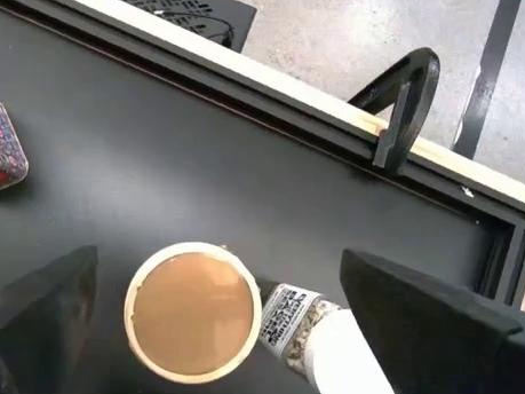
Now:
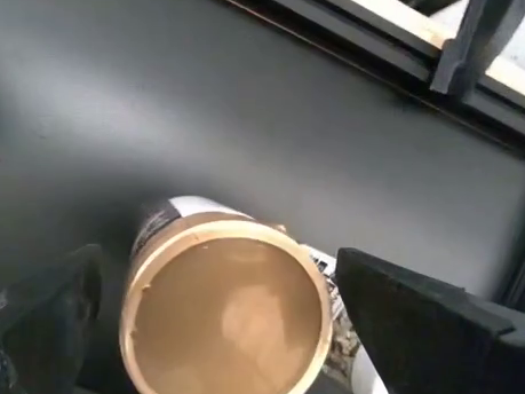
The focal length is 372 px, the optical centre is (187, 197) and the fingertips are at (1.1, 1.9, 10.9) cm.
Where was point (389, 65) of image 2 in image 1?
[343, 149]
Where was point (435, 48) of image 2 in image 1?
[374, 136]
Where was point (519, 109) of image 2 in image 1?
[447, 179]
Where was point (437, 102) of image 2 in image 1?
[383, 174]
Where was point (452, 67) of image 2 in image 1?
[386, 148]
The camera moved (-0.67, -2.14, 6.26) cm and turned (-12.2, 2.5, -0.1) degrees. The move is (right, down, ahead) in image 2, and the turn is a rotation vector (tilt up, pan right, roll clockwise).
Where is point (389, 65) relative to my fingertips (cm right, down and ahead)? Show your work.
In image 1: (343, 149)
Lens distortion: small
With the camera's turn undone = (343, 149) rotated by (12.2, -2.5, 0.1) degrees = (332, 67)
Disparity in x = 332 - 389 = -57 px
Pixels from centre = 332 - 187 = 145 px
Depth = (focal length * move right - pixels from centre * move ahead) / disparity = (372 * (-0.67) - 145 * 6.26) / (-57) = (-249.24 - 907.7) / (-57) = -1156.94 / (-57) = 20.3 cm
Right of the camera = (x - centre x) * depth / focal length = (389 - 187) * 20.3 / 372 = 11.0 cm
Down from the camera = (y - centre y) * depth / focal length = (65 - 197) * 20.3 / 372 = -7.2 cm
Offset = (right, down, depth) - fingertips = (11.0, -7.2, 20.3) - (1.1, 1.9, 10.9) = (9.9, -9.1, 9.4) cm
Between the fingers? no
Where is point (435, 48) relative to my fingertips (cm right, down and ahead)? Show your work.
In image 1: (374, 136)
Lens distortion: small
With the camera's turn undone = (374, 136) rotated by (12.2, -2.5, 0.1) degrees = (365, 53)
Disparity in x = 365 - 435 = -70 px
Pixels from centre = 365 - 187 = 178 px
Depth = (focal length * move right - pixels from centre * move ahead) / disparity = (372 * (-0.67) - 178 * 6.26) / (-70) = (-249.24 - 1114.28) / (-70) = -1363.52 / (-70) = 19.5 cm
Right of the camera: about 13.2 cm
Down from the camera: about -7.9 cm
Offset = (right, down, depth) - fingertips = (13.2, -7.9, 19.5) - (1.1, 1.9, 10.9) = (12.1, -9.8, 8.6) cm
Between the fingers? no
